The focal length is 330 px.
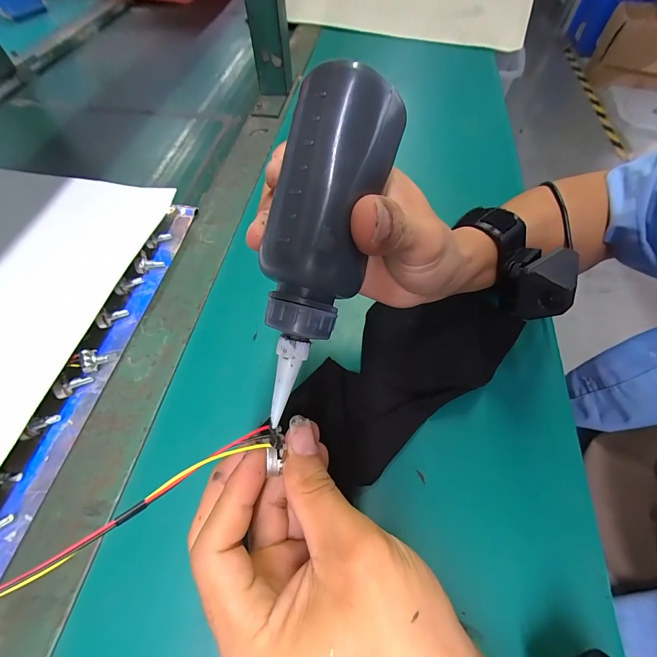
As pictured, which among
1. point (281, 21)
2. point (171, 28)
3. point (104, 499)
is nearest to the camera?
point (104, 499)

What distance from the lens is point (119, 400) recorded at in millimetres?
250

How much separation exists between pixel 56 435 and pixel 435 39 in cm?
78.9

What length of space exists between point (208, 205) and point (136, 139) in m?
0.23

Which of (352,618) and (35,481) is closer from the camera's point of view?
(352,618)

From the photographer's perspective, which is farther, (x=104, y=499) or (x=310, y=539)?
(x=104, y=499)

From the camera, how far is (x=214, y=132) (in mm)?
457

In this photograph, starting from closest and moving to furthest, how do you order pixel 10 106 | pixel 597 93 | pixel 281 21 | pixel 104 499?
pixel 104 499, pixel 281 21, pixel 10 106, pixel 597 93

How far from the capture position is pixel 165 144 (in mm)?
438

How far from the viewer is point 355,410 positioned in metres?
0.23

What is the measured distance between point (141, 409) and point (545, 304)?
286mm

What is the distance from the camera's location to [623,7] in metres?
1.47

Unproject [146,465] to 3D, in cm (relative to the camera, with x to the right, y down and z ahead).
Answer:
(-12.4, 9.4, 22.4)

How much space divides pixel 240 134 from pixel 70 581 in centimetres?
48.0

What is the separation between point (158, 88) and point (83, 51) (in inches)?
6.16

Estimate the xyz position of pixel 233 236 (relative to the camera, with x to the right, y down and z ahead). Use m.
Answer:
(-0.097, -0.095, 0.336)

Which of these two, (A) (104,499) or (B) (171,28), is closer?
(A) (104,499)

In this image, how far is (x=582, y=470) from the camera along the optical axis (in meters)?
0.23

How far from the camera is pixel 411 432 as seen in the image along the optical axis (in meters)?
0.23

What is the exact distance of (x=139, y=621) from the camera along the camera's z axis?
21.9 centimetres

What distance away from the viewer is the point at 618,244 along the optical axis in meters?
0.27

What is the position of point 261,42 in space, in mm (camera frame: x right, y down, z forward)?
(-86, -370, 424)

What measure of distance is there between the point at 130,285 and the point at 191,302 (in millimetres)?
64
